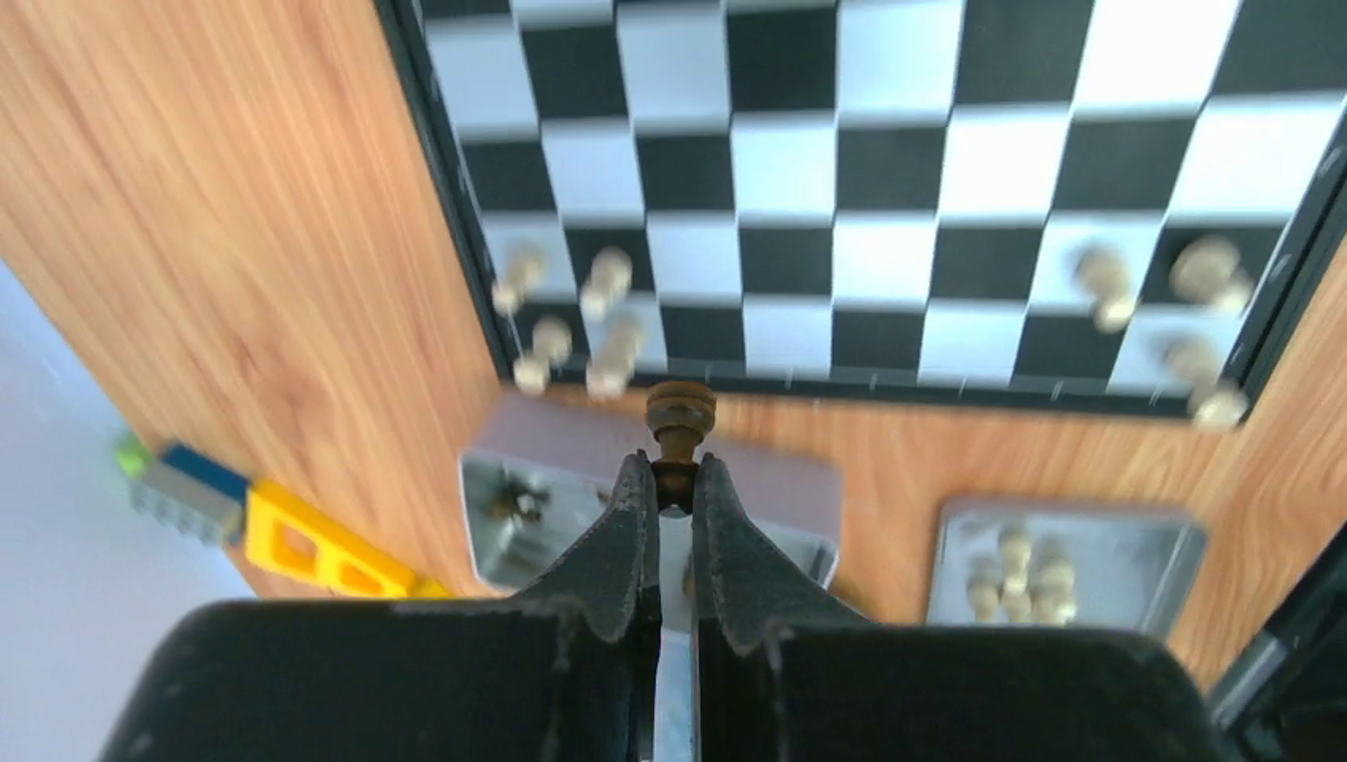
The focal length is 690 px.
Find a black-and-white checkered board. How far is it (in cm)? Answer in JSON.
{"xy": [853, 165], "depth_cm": 23.5}
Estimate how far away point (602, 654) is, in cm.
4.1
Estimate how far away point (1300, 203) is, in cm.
21.2
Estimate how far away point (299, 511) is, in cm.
47.7
